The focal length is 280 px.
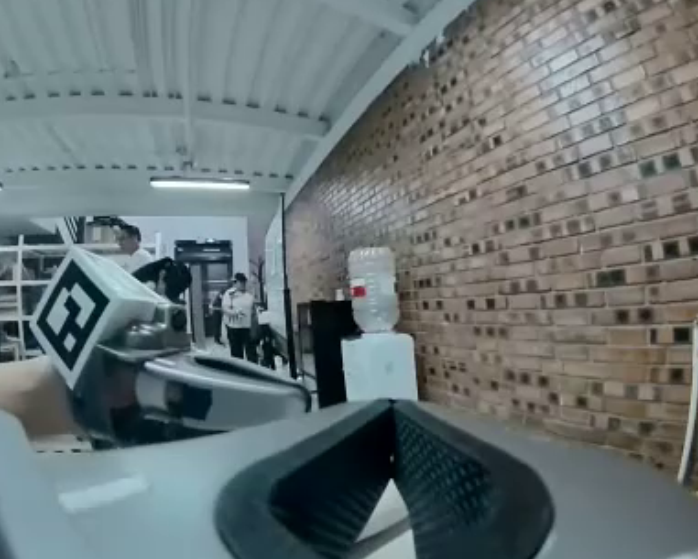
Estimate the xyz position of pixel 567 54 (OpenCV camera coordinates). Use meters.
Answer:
(0.716, -0.780, 0.596)

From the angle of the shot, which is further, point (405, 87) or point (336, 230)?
point (336, 230)

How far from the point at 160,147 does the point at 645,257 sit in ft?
13.405

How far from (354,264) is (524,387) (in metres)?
0.946

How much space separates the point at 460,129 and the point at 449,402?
1.315 meters

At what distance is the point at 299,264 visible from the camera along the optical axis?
11.474 ft

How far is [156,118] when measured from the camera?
2029mm

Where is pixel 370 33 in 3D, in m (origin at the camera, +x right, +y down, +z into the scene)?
(0.092, -1.728, 1.558)

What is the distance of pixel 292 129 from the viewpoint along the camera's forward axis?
252.6 centimetres

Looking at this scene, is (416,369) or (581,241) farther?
(416,369)

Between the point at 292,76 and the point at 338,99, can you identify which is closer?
the point at 292,76

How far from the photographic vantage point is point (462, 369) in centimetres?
117.4

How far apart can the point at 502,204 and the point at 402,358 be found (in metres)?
0.830

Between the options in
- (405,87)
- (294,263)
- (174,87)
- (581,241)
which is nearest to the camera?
(581,241)

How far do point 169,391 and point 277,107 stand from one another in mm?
2869

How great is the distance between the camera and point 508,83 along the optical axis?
0.832m

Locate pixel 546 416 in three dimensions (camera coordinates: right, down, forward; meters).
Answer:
(0.698, 0.518, 0.800)

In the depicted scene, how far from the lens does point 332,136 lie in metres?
2.444

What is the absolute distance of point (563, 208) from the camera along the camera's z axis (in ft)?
2.369

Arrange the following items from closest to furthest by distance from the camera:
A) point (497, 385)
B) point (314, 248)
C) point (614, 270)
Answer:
point (614, 270) < point (497, 385) < point (314, 248)

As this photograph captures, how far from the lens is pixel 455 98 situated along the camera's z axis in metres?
1.090

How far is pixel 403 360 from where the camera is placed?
129.2 cm

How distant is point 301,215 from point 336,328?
1.987 meters
